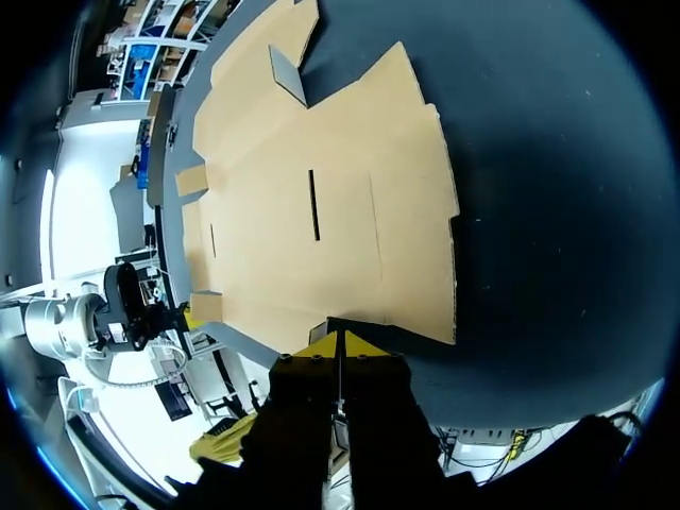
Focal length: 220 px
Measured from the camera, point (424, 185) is 8.8 cm away.
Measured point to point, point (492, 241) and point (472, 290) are 2.3 cm apart.
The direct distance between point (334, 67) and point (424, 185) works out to 10.5 cm.
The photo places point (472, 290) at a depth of 8.5 cm.
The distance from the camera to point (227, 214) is 21.5 cm.
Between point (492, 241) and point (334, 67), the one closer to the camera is point (492, 241).
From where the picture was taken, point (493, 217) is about 7.6 cm away.
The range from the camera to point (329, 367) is 7.6 cm.
